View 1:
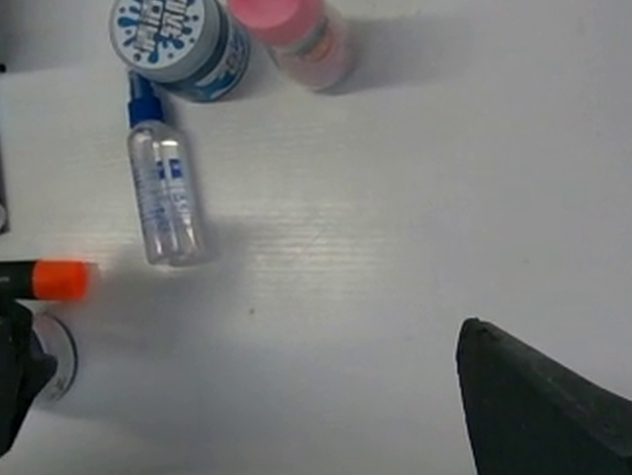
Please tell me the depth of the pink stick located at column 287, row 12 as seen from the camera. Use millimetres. Approximately 364 millimetres.
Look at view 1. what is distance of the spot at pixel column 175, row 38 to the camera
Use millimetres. Its depth is about 435 millimetres.
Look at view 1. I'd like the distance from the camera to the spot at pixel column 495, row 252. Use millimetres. Somewhere near 452 millimetres.
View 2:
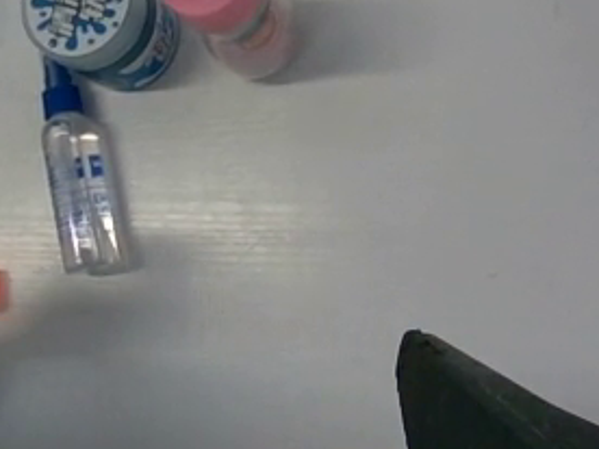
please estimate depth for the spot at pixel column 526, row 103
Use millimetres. Roughly 450 millimetres from the viewpoint.
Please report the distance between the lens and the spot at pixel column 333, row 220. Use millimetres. The depth is 463 millimetres.
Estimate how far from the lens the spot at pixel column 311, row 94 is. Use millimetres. Depth: 469 millimetres.
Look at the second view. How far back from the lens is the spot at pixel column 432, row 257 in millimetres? 453 millimetres from the camera.
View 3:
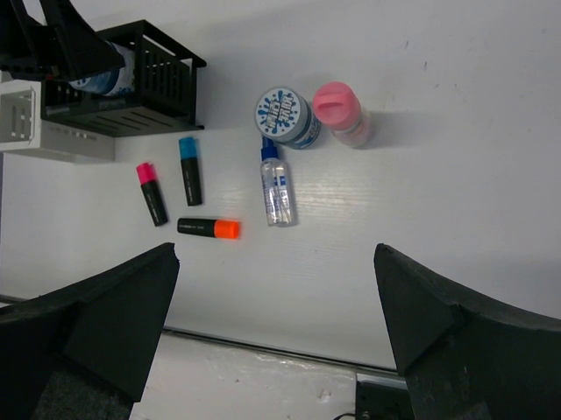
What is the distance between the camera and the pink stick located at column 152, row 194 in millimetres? Roughly 547 millimetres.
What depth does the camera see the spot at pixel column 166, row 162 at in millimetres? The depth is 555 millimetres.
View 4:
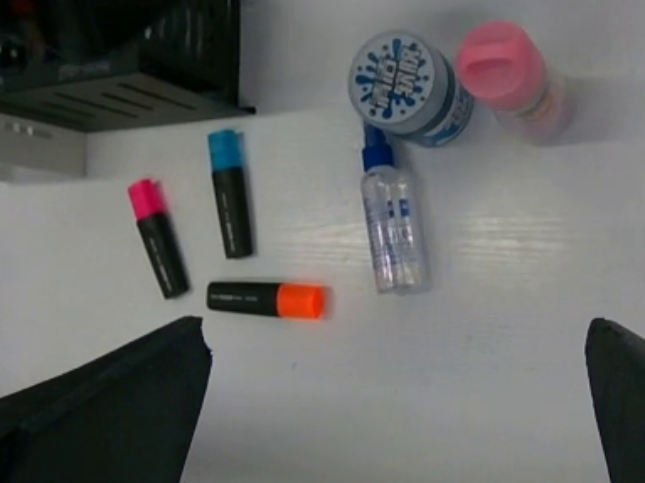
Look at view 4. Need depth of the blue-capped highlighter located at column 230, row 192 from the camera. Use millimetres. 549 millimetres or so.
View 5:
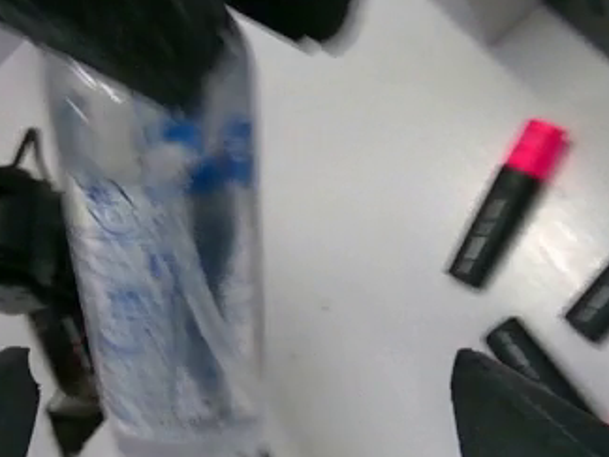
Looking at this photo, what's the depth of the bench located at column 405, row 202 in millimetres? That's 483 millimetres.
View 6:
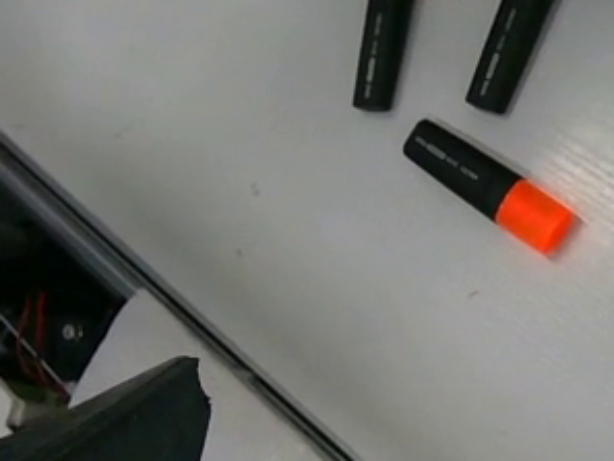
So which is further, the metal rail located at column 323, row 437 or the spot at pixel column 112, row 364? Looks like the spot at pixel column 112, row 364.
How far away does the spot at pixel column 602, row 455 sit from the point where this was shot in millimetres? Approximately 359 millimetres.
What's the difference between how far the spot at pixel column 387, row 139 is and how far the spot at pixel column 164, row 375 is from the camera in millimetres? 328 millimetres.
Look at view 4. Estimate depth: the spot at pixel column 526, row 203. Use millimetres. About 441 millimetres from the camera.
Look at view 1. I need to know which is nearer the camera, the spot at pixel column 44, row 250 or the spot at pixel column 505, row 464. The spot at pixel column 505, row 464, I think.
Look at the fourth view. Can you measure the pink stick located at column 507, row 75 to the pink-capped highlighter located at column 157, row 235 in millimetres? 356 millimetres
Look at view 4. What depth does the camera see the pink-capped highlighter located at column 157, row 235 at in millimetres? It's about 586 millimetres away.
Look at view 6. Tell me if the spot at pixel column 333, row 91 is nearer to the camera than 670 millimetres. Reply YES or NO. YES
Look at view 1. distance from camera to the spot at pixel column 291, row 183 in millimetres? 485 millimetres or so.
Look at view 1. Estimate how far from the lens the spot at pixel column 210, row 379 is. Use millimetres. It's roughly 489 millimetres from the lens.
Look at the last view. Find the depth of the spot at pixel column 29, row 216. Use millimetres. Depth: 621 millimetres.
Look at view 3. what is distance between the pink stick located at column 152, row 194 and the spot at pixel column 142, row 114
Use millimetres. Straight line: 146 millimetres.
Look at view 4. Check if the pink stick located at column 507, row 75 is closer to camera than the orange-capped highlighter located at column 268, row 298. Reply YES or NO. YES
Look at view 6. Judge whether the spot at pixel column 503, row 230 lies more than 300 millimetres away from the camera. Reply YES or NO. YES
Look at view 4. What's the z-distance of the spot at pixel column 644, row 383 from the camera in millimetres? I'd say 104 millimetres.
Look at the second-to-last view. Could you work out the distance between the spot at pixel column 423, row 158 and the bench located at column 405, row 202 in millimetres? Looks like 31 millimetres.
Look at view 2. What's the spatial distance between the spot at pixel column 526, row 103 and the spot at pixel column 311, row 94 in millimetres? Just about 110 millimetres.
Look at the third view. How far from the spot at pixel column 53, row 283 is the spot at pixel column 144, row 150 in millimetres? It comes to 331 millimetres.
